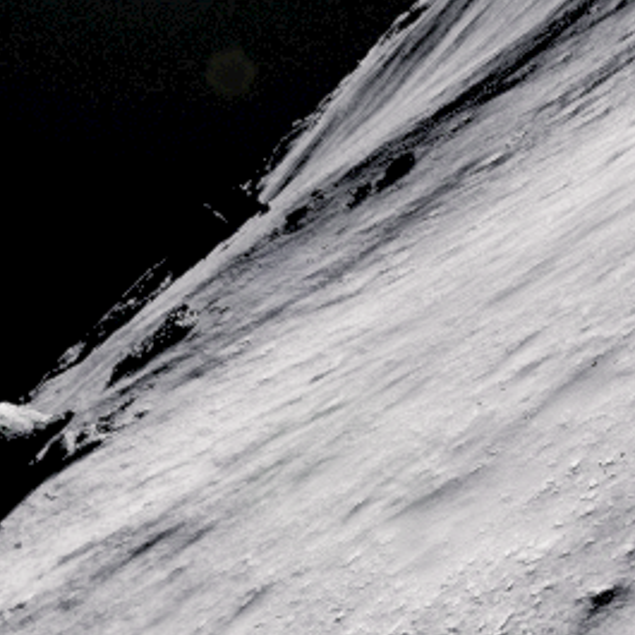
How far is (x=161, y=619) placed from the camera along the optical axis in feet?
33.4

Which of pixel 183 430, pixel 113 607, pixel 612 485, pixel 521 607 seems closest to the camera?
pixel 521 607

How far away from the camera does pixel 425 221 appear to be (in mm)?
29790

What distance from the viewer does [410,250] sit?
2713 cm

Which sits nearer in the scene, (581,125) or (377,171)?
(581,125)

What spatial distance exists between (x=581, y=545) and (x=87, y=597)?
10682mm

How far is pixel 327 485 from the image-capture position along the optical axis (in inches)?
402

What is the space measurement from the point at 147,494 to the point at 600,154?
13.8 m

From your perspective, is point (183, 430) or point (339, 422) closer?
point (339, 422)

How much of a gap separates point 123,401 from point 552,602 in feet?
98.6

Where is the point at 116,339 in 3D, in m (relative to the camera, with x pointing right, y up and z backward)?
(-15.16, -1.22, -57.67)

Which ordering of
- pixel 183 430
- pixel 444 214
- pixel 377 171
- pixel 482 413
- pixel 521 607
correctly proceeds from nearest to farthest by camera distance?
pixel 521 607
pixel 482 413
pixel 183 430
pixel 444 214
pixel 377 171

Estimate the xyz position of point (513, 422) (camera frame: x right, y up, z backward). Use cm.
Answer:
(181, -89, -773)

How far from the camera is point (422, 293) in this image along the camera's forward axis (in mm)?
18845

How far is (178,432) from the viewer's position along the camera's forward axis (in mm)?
23043

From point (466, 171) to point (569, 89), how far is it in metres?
5.57

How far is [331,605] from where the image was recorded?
712 centimetres

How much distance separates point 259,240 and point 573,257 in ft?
128

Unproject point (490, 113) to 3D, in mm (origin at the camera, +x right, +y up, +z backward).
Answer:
(8896, 10758, -39322)

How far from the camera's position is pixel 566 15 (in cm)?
4365

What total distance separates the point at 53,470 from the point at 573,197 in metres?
21.1

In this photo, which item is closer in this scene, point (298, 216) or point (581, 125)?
point (581, 125)

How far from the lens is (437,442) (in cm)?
874
